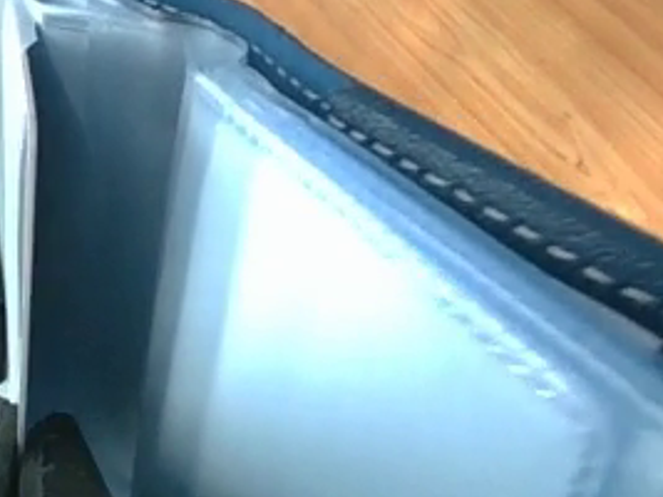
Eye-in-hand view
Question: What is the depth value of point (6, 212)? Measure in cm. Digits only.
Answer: 14.7

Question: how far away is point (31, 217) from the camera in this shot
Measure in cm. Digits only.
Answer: 12.8

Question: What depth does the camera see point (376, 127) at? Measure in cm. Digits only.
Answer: 9.7

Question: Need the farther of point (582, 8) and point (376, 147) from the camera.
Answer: point (582, 8)

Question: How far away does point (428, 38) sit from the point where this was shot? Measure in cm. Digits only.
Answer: 47.5

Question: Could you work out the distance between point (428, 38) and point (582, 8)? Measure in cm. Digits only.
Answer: 8.8

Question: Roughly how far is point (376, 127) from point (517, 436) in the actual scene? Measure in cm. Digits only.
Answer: 3.0

